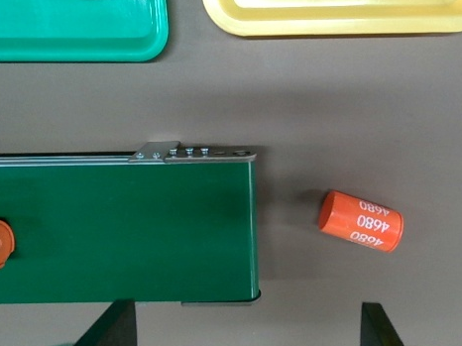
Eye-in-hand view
<question>From the camera's view, which side of the orange cylinder @ (348, 217), left or right, is nearer to the gripper?</question>
<answer>left</answer>
<question>If a printed copy of the photo were rotated by 180 degrees once, where would the orange cylinder @ (348, 217) be, left or right?</question>
<answer>left</answer>
<question>Which way should a virtual pan shift the view, left or right, so that the green tray @ (110, 227) drifts toward the edge?</question>
<answer>right</answer>
